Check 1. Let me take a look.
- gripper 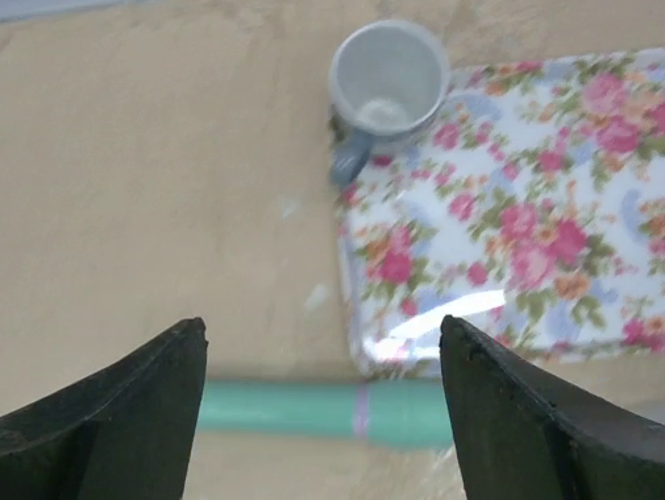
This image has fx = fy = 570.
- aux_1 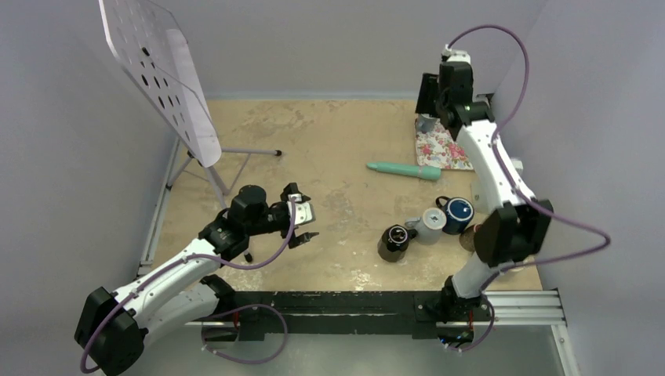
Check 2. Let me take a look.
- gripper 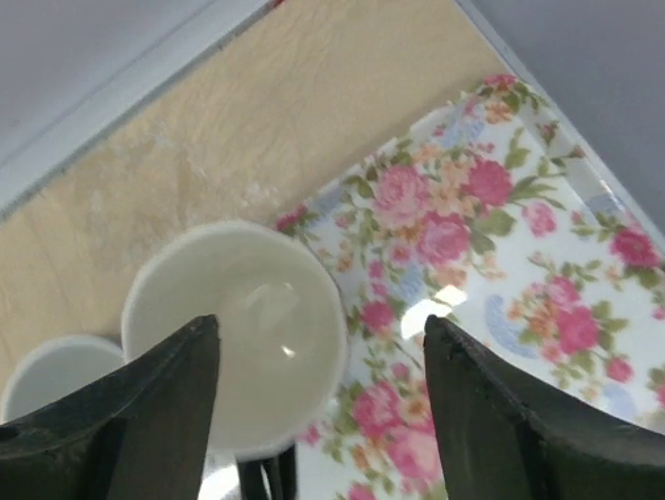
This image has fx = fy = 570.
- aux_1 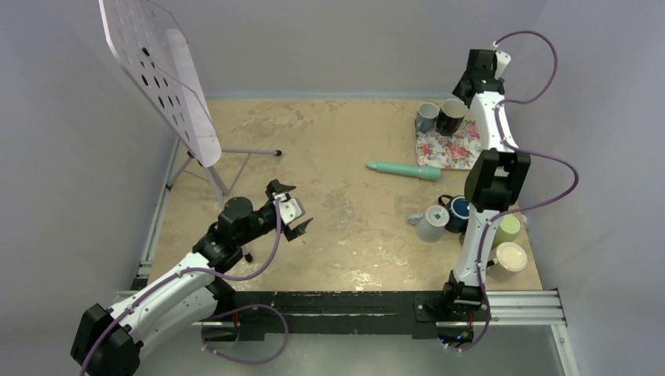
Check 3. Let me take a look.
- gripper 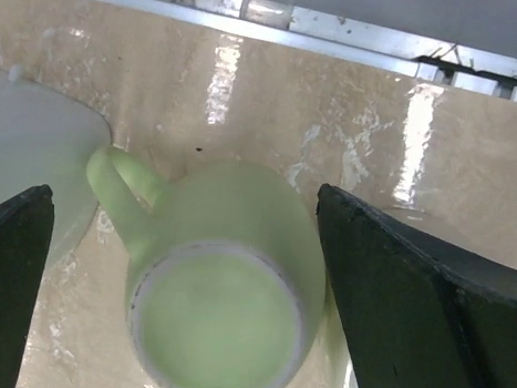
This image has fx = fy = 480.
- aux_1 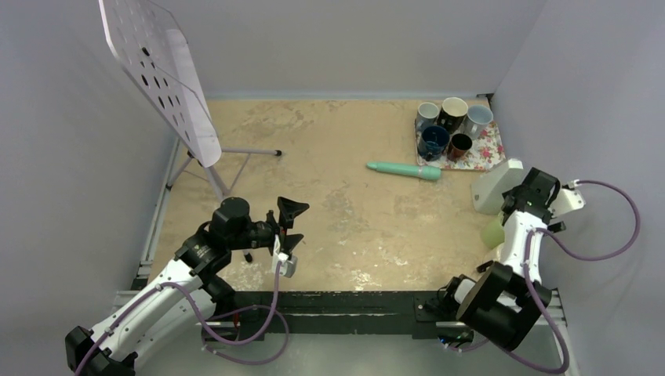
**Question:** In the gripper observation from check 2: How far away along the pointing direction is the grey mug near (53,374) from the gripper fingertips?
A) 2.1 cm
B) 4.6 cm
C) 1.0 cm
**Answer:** B

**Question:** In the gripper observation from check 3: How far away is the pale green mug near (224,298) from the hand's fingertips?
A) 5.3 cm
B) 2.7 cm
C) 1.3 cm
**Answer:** B

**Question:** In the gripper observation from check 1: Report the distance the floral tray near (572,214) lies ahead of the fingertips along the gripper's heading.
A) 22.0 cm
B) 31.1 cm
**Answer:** A

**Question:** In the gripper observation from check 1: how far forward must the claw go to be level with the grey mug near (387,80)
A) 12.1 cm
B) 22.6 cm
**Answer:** B

